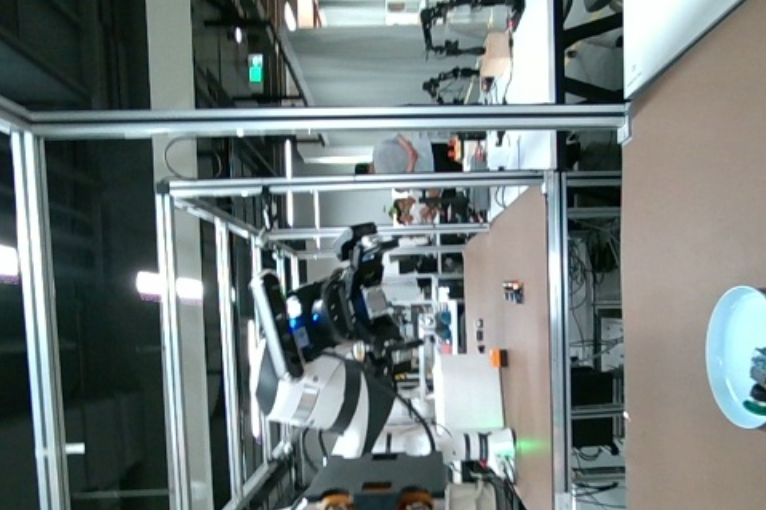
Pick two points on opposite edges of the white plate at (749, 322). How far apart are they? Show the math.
Real size ~ 17.8 cm
Edge pixels: (750, 288), (750, 427)
Apparent size = 427 - 288 = 139 px
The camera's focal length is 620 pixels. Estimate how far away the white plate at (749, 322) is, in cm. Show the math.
Distance from the camera = focal length * real size / apparent size = 620 * 17.8 / 139 = 79.4 cm
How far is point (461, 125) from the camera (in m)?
1.234
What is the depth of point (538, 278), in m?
2.087
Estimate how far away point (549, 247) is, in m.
1.913
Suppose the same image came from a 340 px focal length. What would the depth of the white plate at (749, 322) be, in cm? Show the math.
Distance from the camera = focal length * real size / apparent size = 340 * 17.8 / 139 = 43.5 cm
